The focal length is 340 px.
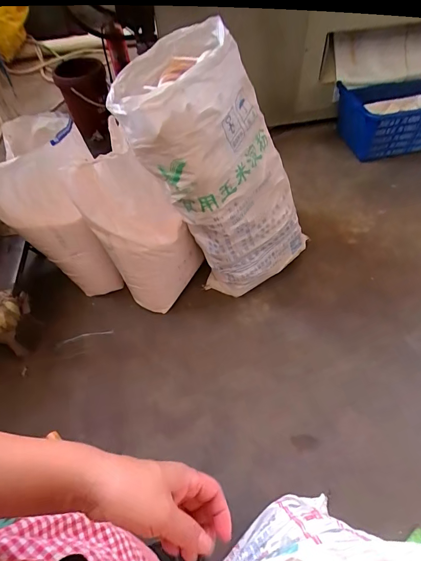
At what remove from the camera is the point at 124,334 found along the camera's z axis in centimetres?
135.9

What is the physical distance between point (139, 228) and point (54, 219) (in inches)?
11.27

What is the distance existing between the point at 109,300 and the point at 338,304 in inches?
36.48

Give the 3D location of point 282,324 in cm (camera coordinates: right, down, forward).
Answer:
(27.6, 16.7, 131.5)

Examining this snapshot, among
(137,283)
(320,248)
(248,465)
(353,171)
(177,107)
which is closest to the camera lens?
(177,107)

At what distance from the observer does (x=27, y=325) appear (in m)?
1.285

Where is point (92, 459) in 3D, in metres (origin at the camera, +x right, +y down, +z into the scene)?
(-0.102, 0.155, 0.297)

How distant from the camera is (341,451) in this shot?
42.03 inches

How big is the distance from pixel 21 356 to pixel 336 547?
1299mm

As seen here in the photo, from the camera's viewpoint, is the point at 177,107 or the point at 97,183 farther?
the point at 97,183

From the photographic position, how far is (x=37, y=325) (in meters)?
1.293

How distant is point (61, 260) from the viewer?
1276 mm

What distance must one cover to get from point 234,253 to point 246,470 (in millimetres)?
668

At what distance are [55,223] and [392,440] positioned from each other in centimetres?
128.9

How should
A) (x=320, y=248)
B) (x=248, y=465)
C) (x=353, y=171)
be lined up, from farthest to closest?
(x=353, y=171) → (x=320, y=248) → (x=248, y=465)

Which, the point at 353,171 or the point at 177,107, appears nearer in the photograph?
the point at 177,107

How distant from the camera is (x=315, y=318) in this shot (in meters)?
1.322

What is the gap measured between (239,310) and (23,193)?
0.852 metres

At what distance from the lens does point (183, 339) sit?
134.3 centimetres

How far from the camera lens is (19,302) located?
1230 mm

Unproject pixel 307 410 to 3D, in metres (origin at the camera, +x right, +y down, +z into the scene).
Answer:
(0.322, 0.432, 1.143)

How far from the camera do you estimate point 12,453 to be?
28.6cm
